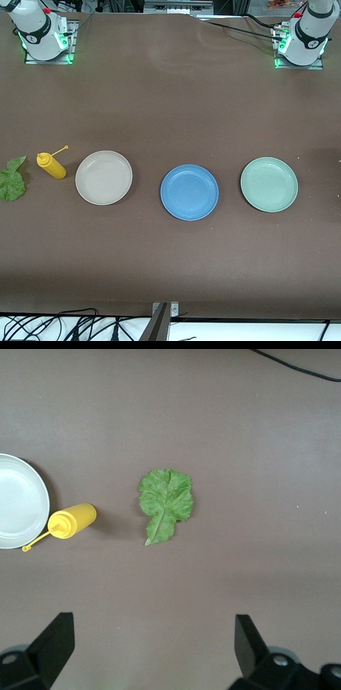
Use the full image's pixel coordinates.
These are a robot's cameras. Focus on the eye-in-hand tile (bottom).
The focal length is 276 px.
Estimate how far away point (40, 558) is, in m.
0.609
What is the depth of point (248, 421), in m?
0.563
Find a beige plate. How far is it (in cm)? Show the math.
Pixel: (1, 500)
Edges: (1, 453), (1, 548)
Apparent size = 548 − 453 = 95 px
True size ≈ 19.8 cm
Distance from the camera = focal length × true size ÷ apparent size = 276 × 19.8 ÷ 95 = 57.5 cm
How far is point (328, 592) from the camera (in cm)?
62.6
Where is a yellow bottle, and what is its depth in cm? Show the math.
Pixel: (71, 521)
Edges: (54, 513), (62, 538)
Apparent size = √((62 − 54)² + (538 − 513)²) = 26 px
True size ≈ 4.4 cm
Distance from the camera = focal length × true size ÷ apparent size = 276 × 4.4 ÷ 26 = 46.7 cm
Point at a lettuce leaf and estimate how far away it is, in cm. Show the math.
Pixel: (165, 502)
Edges: (164, 469), (168, 540)
Apparent size = √((168 − 164)² + (540 − 469)²) = 71 px
True size ≈ 14.9 cm
Distance from the camera = focal length × true size ÷ apparent size = 276 × 14.9 ÷ 71 = 57.9 cm
